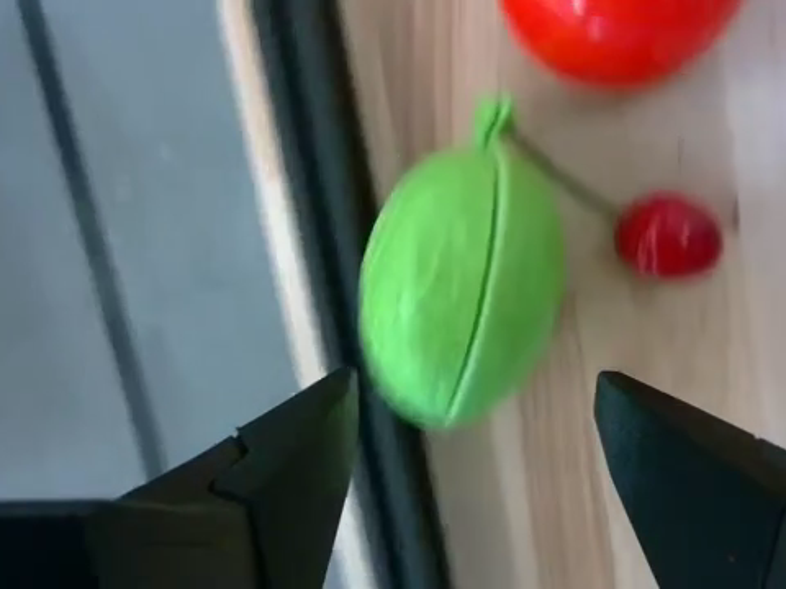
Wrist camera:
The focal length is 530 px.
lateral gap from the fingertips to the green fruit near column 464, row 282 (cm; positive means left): +0.3
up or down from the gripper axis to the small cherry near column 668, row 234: up
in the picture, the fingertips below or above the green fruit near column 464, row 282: below
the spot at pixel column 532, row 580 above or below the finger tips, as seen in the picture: below
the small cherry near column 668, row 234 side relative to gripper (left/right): right
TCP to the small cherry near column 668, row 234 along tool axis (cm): 2.6
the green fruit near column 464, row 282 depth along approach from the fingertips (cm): 1.3
